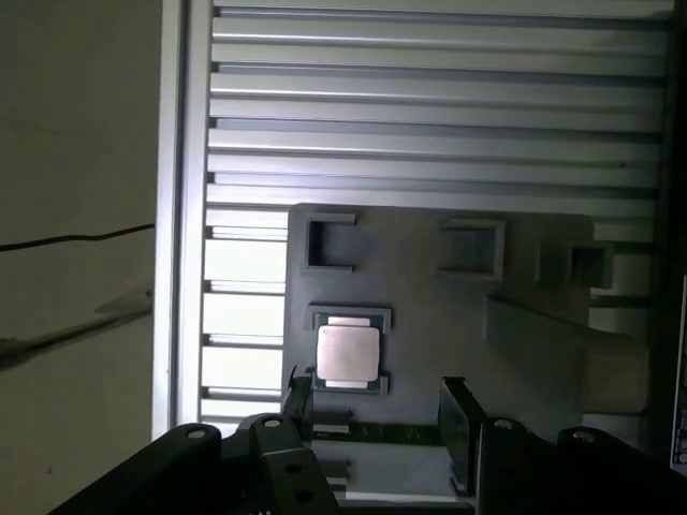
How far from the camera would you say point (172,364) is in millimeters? About 312 mm
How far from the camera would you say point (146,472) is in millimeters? About 84 mm
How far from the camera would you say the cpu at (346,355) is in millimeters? About 289 mm
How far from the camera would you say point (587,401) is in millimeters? About 165 mm
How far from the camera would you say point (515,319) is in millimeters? About 250 mm
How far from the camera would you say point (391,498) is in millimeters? About 308 mm
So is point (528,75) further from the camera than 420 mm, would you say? No
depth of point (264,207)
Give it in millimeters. About 308 mm
